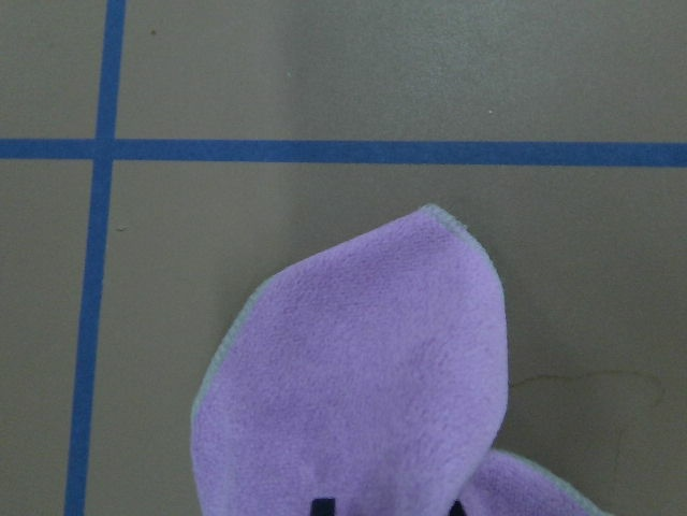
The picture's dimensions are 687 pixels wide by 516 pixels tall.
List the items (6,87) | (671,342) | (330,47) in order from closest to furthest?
1. (671,342)
2. (330,47)
3. (6,87)

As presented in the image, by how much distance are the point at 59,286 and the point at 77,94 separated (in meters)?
0.094

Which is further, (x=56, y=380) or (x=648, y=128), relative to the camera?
(x=56, y=380)

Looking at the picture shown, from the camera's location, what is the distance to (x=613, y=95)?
20.7 cm

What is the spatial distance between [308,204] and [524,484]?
0.143 metres

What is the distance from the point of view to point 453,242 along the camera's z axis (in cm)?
19.7

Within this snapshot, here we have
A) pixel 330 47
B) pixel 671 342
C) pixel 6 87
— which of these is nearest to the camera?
pixel 671 342

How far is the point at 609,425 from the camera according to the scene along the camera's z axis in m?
0.200

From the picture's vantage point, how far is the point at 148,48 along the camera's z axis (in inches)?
9.35

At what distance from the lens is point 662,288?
200 millimetres

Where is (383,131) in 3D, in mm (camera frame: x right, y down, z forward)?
(17, -55, 220)

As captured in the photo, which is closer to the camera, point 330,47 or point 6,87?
point 330,47

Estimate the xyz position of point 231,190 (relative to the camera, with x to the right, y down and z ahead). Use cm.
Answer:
(-5.2, -3.0, 22.8)

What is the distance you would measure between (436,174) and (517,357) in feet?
0.277

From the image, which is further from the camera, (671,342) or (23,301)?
(23,301)

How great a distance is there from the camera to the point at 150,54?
23.7 cm

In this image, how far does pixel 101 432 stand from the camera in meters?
0.230

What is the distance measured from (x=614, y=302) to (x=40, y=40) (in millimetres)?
294

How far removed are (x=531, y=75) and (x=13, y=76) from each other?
248mm

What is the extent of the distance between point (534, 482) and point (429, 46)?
0.185 m

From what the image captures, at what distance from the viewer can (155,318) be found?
22.9 centimetres

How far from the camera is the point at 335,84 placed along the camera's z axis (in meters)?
0.224

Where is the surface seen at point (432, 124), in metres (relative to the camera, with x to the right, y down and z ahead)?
(0.038, -0.058, 0.217)
